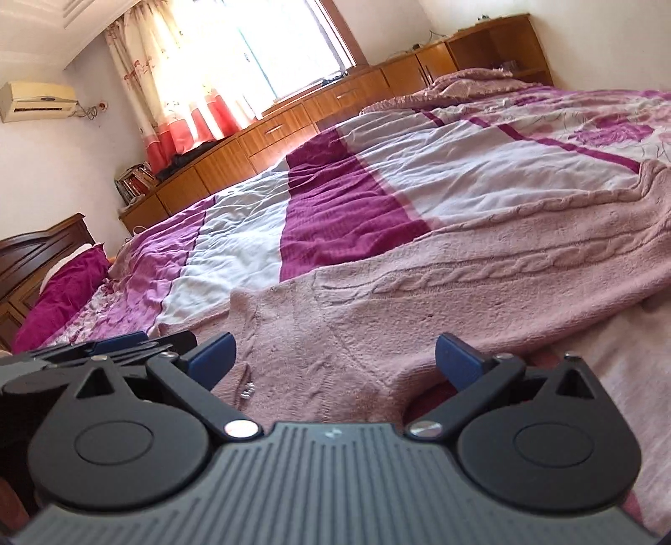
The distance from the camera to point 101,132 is 2170 mm.
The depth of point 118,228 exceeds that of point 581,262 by 1963 mm.
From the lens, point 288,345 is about 260 mm away.
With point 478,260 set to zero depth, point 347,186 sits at 334 mm.
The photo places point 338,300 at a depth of 278 mm.
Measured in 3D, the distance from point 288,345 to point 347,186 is 364 mm.
